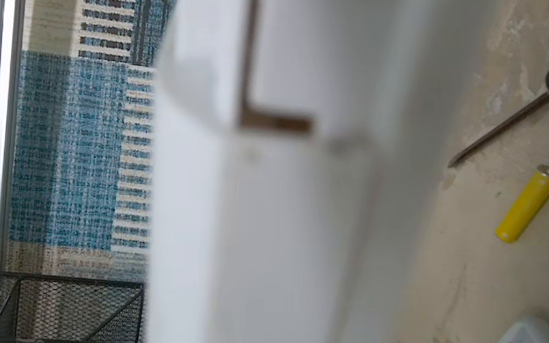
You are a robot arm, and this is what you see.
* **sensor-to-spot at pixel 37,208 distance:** 51.6 cm
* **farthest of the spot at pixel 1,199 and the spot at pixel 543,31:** the spot at pixel 1,199
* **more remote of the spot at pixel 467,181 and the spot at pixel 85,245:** the spot at pixel 85,245
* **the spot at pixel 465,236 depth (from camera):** 31.5 cm
